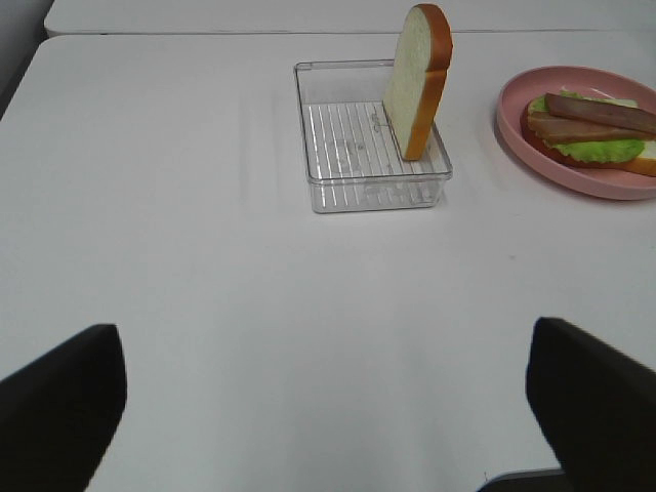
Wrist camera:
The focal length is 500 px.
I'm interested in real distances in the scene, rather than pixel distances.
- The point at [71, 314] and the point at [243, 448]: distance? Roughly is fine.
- 176 mm
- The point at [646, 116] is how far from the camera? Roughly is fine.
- 536 mm
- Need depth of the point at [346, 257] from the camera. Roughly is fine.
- 446 mm
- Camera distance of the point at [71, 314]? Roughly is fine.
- 400 mm
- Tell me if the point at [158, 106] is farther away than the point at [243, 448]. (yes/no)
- yes
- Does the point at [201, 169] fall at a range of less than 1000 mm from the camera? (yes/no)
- yes
